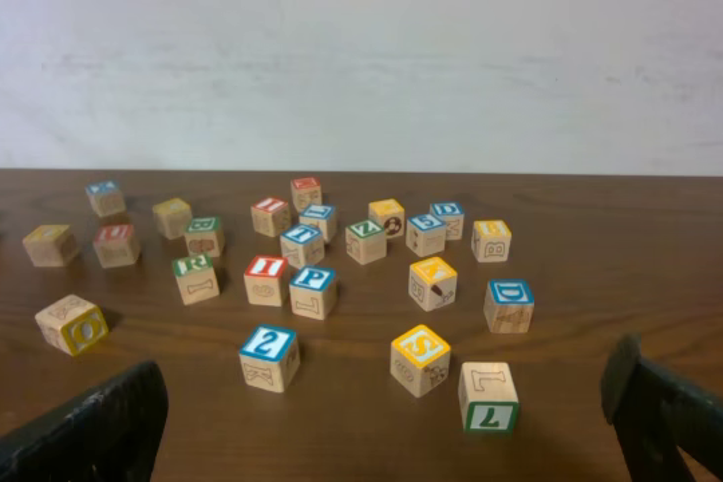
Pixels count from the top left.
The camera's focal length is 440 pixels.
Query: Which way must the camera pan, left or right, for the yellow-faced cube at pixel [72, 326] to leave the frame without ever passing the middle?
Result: Right.
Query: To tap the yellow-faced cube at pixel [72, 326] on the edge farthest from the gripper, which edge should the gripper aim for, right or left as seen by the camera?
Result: Left.
